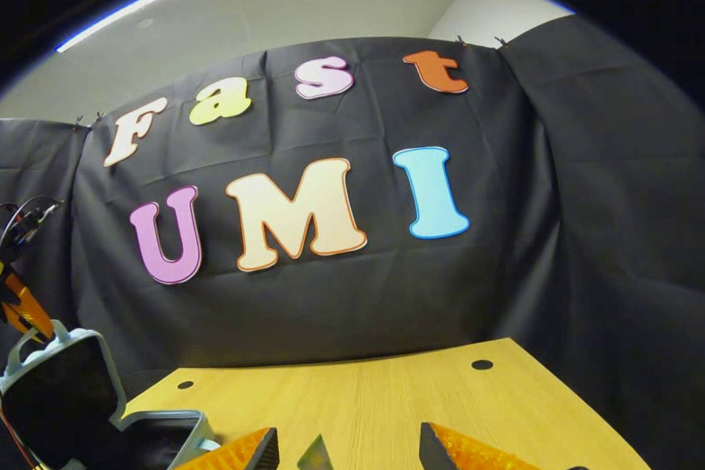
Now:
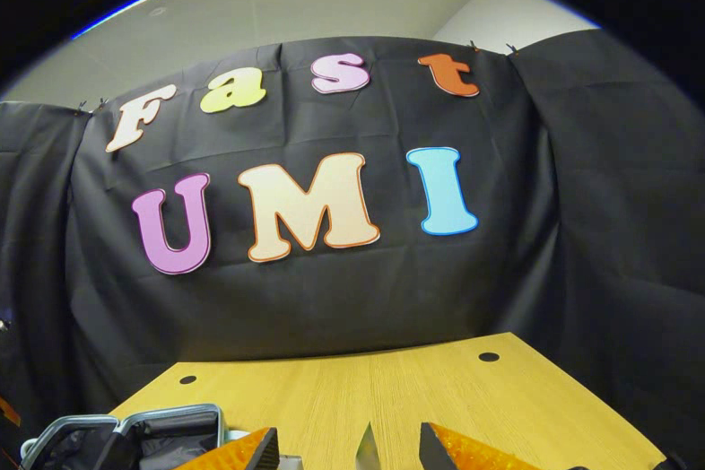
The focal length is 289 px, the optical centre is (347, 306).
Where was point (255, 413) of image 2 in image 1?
[242, 419]
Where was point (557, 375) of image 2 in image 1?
[552, 385]
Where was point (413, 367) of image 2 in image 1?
[402, 375]
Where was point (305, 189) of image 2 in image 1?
[290, 197]
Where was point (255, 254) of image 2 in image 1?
[243, 263]
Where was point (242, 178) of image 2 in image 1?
[229, 189]
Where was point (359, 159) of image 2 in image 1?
[344, 164]
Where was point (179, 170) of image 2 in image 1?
[171, 183]
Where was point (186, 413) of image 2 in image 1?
[178, 416]
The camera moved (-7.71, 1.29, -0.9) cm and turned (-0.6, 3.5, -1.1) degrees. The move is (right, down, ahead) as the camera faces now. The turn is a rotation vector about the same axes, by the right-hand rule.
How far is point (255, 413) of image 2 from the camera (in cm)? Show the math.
Match in image 1: (242, 419)
Lens distortion: too large to triangulate
Estimated depth: about 58.3 cm
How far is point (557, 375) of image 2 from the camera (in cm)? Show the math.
Match in image 1: (552, 385)
Lens distortion: too large to triangulate
Estimated depth: about 51.0 cm
